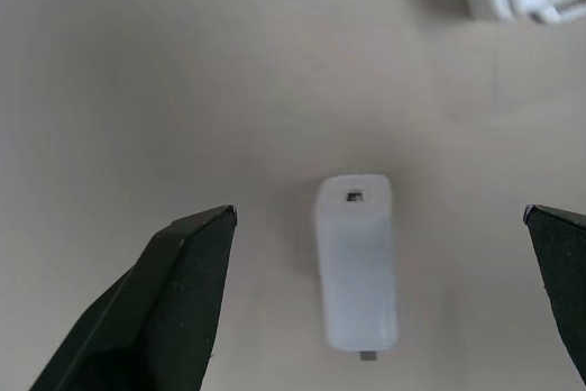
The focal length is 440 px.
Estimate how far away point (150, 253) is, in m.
0.072
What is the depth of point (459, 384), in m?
0.161
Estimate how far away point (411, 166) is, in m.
0.146
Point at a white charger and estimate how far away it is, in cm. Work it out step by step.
Location: (357, 265)
Edges: (351, 174), (360, 351)
Span in pixels = sqrt((360 - 351)^2 + (351 - 174)^2) = 177 px
Real span: about 5.6 cm
Depth = focal length * real span / span in pixels = 440 * 5.6 / 177 = 13.9 cm
